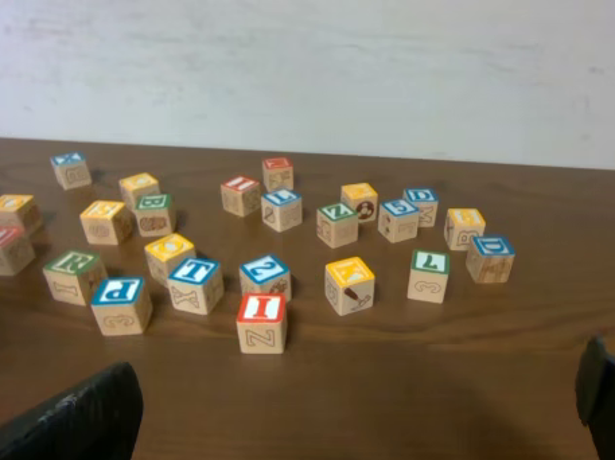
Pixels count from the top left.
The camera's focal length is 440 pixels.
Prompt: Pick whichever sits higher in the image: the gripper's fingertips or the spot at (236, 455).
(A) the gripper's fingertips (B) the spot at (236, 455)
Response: (A)

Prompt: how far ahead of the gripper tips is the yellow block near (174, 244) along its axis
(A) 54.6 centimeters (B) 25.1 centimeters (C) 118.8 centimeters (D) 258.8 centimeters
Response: (B)

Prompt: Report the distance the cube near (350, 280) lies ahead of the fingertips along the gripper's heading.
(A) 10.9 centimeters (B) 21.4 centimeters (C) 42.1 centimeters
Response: (B)

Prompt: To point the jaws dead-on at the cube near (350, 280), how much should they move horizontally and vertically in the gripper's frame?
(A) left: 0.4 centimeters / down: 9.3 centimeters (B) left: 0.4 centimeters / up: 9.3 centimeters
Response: (A)

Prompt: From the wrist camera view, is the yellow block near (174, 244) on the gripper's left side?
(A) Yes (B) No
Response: (A)

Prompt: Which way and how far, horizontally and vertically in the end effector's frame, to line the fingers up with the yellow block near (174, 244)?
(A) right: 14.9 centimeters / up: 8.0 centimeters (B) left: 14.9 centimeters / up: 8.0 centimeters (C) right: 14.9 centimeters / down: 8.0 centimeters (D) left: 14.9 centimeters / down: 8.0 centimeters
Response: (D)

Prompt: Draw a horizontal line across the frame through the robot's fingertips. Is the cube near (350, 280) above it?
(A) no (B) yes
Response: (B)

